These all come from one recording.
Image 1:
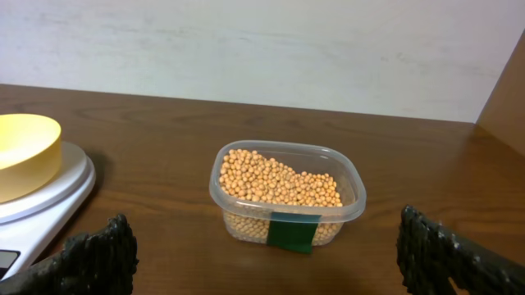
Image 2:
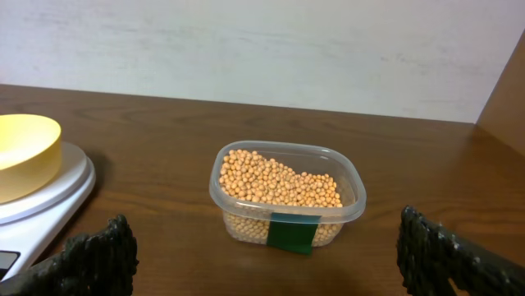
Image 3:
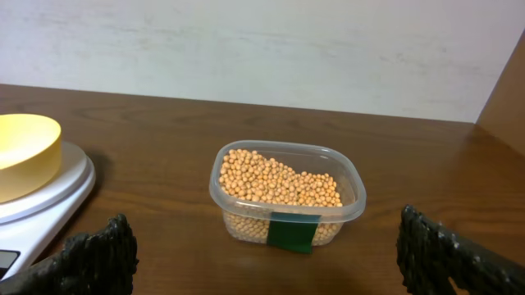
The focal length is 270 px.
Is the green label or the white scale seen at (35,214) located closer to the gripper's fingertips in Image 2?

the green label

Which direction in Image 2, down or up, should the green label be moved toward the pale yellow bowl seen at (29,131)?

up

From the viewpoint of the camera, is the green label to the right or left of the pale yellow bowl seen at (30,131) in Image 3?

right

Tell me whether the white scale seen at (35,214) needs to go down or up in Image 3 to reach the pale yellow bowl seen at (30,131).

up

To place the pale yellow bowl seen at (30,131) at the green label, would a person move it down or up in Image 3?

down

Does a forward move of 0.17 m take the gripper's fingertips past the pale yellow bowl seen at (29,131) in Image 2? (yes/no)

no

